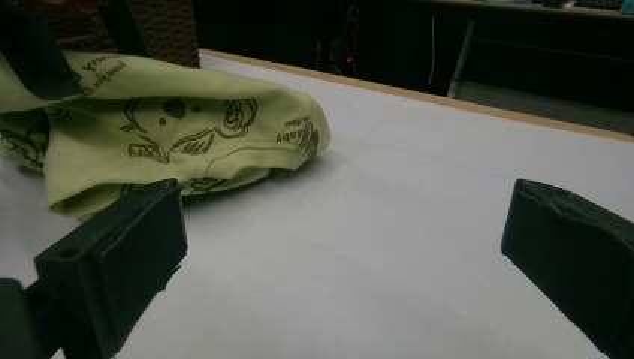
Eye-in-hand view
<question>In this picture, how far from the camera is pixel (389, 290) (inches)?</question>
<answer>7.1in</answer>
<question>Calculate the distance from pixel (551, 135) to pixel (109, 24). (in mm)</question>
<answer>439mm</answer>
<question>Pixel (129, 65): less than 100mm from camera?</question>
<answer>No</answer>
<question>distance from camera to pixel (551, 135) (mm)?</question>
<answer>358mm</answer>
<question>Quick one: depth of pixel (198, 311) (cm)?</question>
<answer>16.4cm</answer>
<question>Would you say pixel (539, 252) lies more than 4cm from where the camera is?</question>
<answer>Yes</answer>
